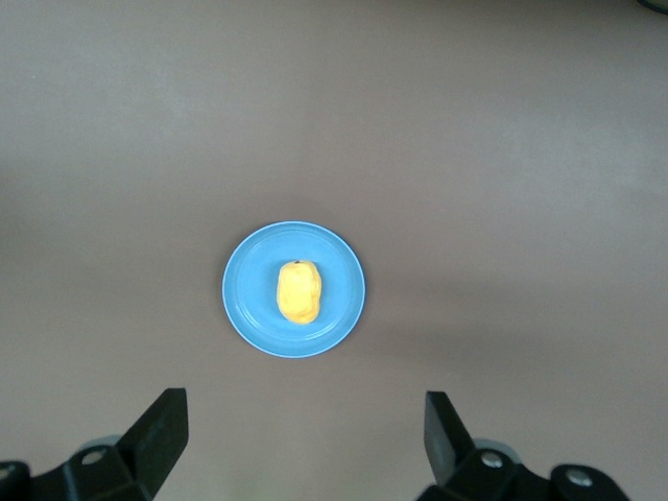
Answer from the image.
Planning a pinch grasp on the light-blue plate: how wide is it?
20.0 centimetres.

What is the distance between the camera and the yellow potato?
53.5 centimetres.

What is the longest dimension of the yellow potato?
8.6 centimetres.

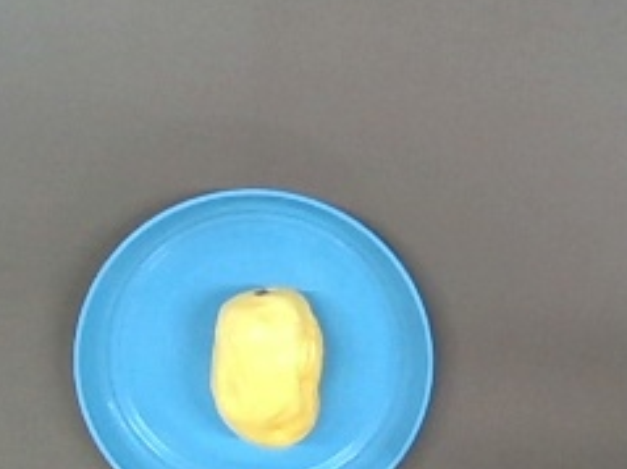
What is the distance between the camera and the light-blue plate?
56.9 centimetres.

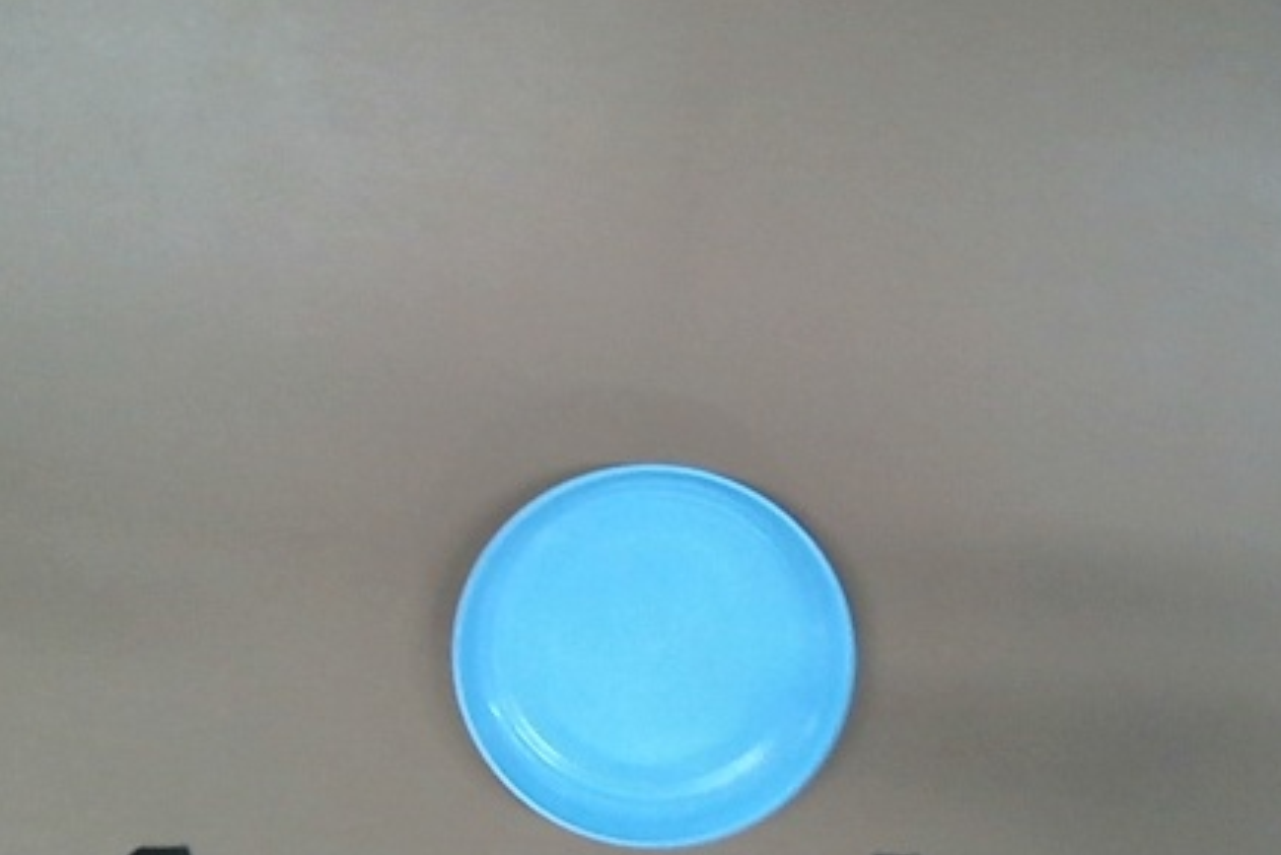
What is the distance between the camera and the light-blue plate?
58.4 centimetres.

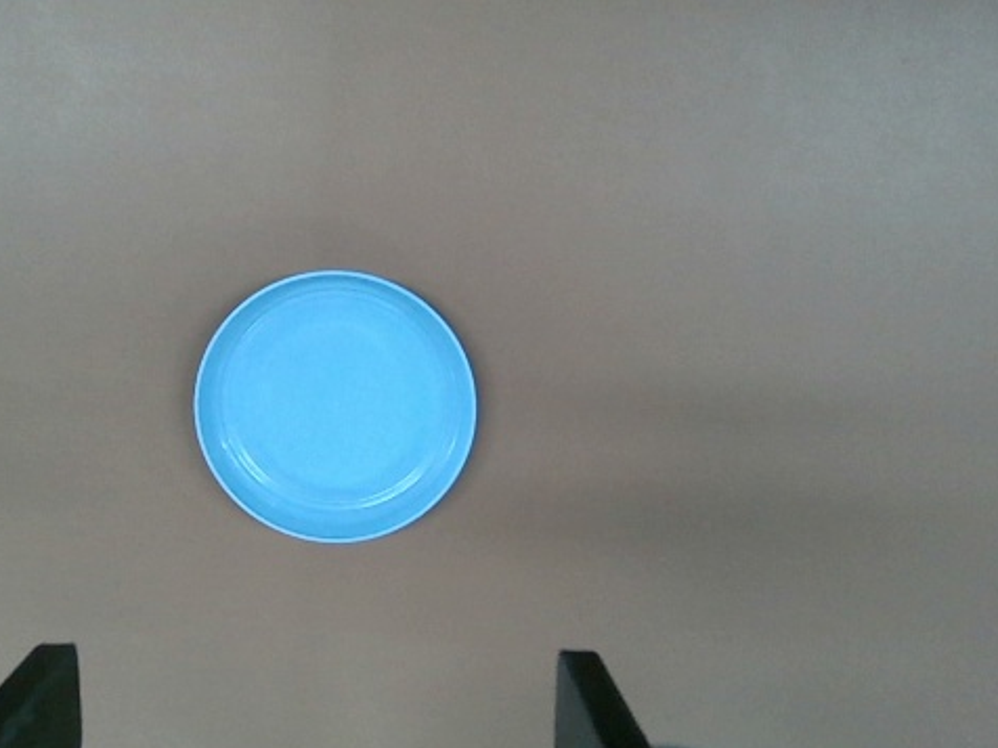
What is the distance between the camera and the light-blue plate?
58.6 centimetres.

